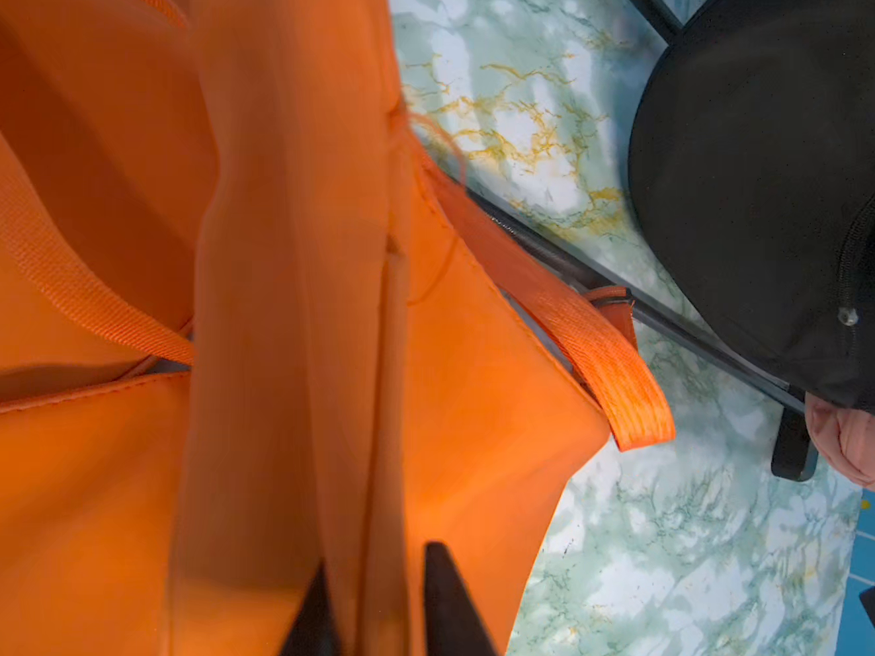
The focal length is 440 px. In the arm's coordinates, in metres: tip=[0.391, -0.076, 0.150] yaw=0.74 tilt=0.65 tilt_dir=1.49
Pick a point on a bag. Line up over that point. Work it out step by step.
Bag: pixel (814, 184)
Spot straight below the gripper: (258, 433)
Error right in the picture ≈ 0.329 m
Error up in the picture ≈ 0.117 m
Picture right, in the arm's axes = (cos(yaw), sin(yaw)) = (cos(0.74), sin(0.74)) = (0.738, 0.674)
Picture up, in the arm's axes = (-sin(yaw), cos(yaw)) = (-0.674, 0.738)
Move = error right × picture right + error up × picture up = 0.329 × (0.738, 0.674) + 0.117 × (-0.674, 0.738) = (0.164, 0.308) m
New position = tip + move = (0.391, -0.076) + (0.164, 0.308) = (0.555, 0.232) m
Distance to move = √(0.164² + 0.308²) = 0.349 m
Lined up already (within 0.02 m)? 0.349 ≥ 0.02, so no
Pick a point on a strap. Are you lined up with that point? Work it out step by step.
Strap: pixel (126, 321)
Spot straight below the gripper: (258, 433)
Error right in the picture ≈ -0.048 m
Error up in the picture ≈ 0.047 m
Picture right, in the arm's axes = (cos(yaw), sin(yaw)) = (cos(0.74), sin(0.74)) = (0.738, 0.674)
Picture up, in the arm's axes = (-sin(yaw), cos(yaw)) = (-0.674, 0.738)
Move = error right × picture right + error up × picture up = -0.048 × (0.738, 0.674) + 0.047 × (-0.674, 0.738) = (-0.067, 0.002) m
New position = tip + move = (0.391, -0.076) + (-0.067, 0.002) = (0.324, -0.074) m
Distance to move = √((-0.067)² + 0.002²) = 0.067 m
Lined up (within 0.02 m)? 0.067 ≥ 0.02, so no
